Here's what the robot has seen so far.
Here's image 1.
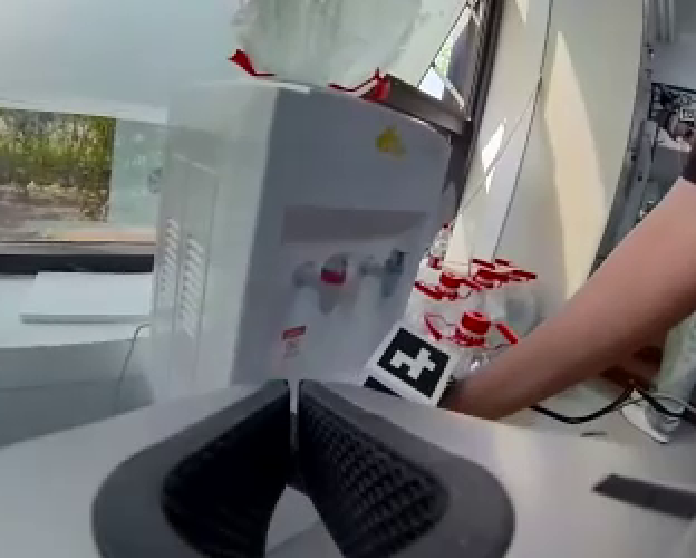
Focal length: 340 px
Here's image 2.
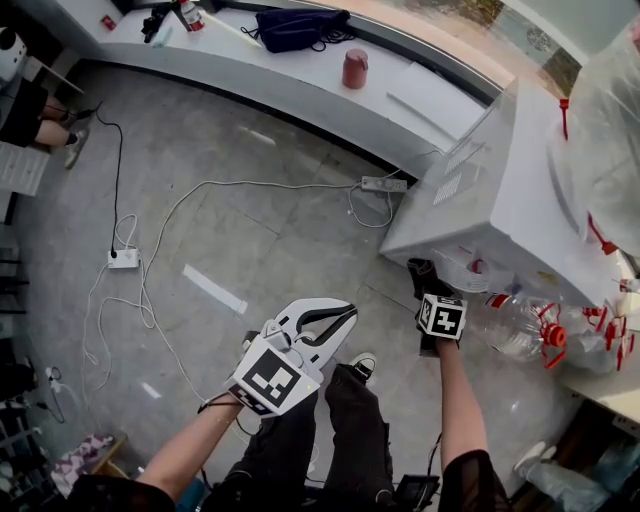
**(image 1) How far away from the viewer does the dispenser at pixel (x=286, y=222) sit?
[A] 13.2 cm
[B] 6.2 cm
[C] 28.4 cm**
C

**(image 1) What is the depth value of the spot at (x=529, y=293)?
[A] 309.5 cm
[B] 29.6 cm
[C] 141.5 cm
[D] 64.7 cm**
C

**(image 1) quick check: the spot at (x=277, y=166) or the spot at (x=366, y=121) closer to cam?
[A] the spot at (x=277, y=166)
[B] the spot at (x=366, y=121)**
A

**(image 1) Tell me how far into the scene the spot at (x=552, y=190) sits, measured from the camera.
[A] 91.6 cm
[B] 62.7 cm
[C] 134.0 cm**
C

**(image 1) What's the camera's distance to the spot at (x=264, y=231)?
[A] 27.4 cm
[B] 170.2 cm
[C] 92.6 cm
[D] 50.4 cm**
A

